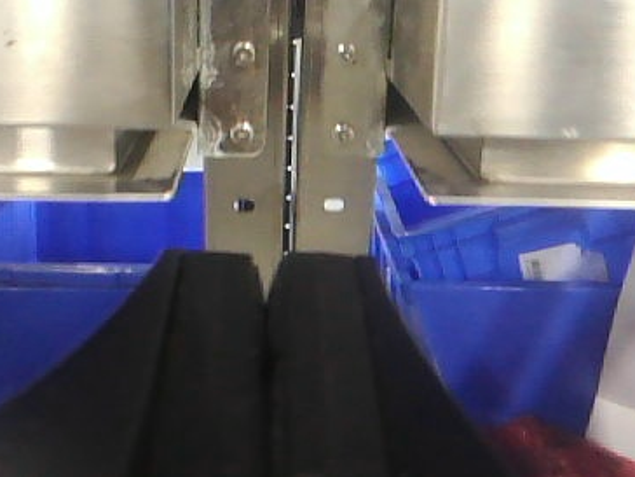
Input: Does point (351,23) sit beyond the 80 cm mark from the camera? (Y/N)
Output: N
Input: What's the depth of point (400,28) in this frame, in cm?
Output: 44.9 cm
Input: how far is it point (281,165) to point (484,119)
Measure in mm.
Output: 172 mm
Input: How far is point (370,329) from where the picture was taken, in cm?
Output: 10.2 cm
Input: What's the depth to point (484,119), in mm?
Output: 368 mm
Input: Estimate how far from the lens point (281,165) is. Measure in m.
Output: 0.514 m
